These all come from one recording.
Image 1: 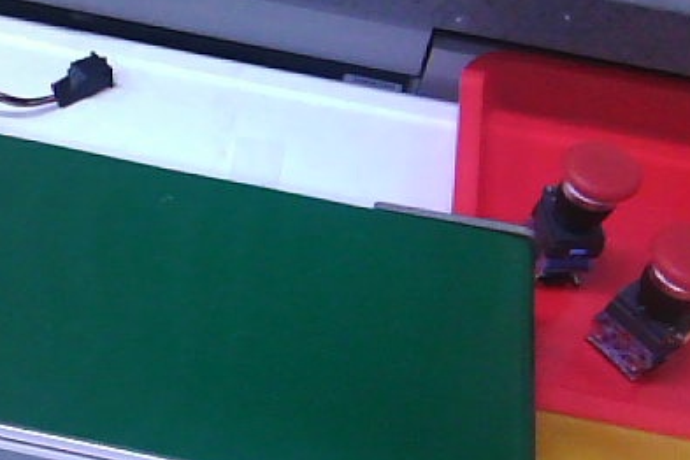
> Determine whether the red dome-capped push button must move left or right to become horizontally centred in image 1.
Left.
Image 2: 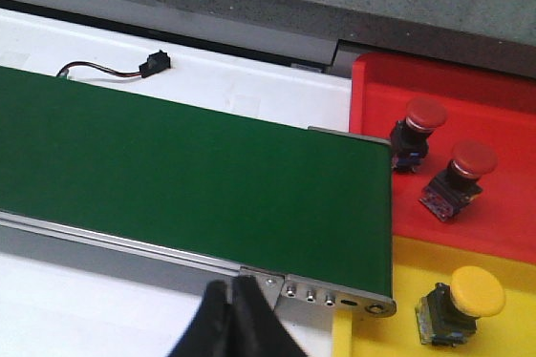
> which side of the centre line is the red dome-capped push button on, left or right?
Right.
